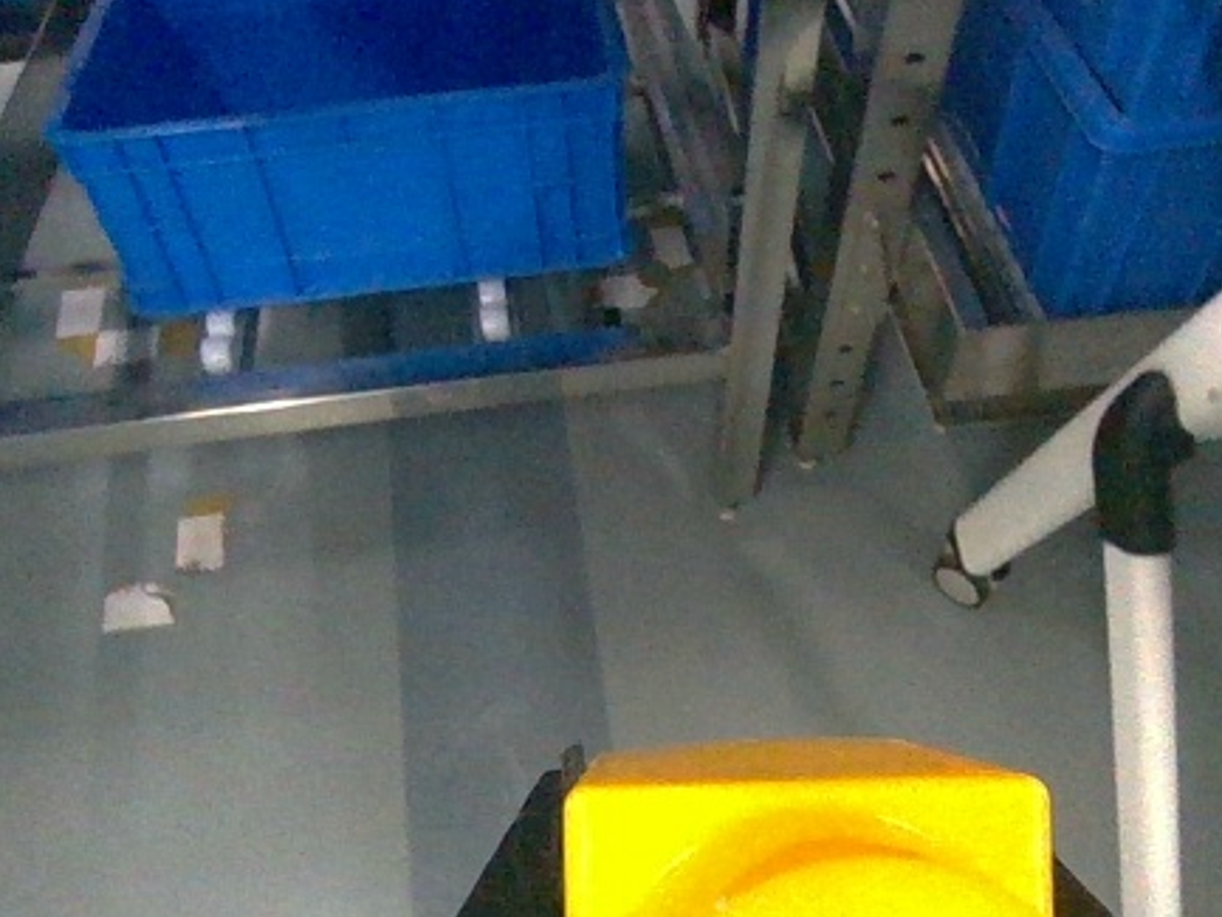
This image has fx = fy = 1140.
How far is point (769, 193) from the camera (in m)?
0.839
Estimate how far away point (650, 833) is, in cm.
7.1
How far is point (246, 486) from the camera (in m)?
1.026
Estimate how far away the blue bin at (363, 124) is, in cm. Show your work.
Physical span ≈ 42.8 cm
Opposite edges: (66, 161), (623, 92)
Apparent span = √((623 - 66)² + (161 - 92)²) = 561 px
Depth = focal length × physical span / apparent span = 1140 × 42.8 / 561 = 87.0 cm
